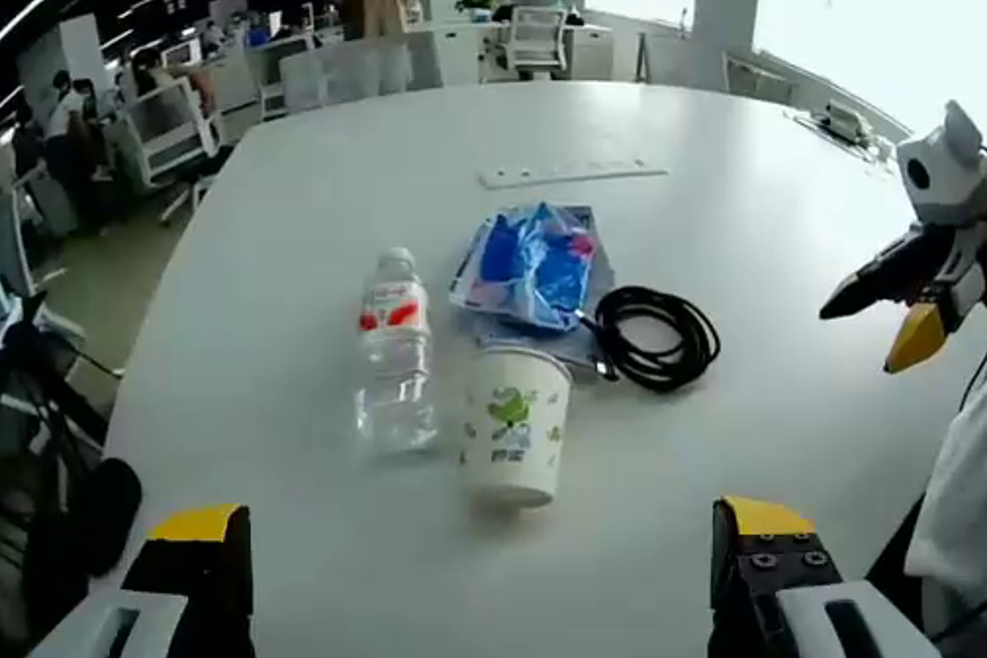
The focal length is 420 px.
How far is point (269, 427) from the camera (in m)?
0.276
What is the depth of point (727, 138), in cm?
72.9
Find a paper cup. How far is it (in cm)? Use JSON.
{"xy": [519, 384], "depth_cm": 22.8}
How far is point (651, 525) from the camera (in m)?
0.222
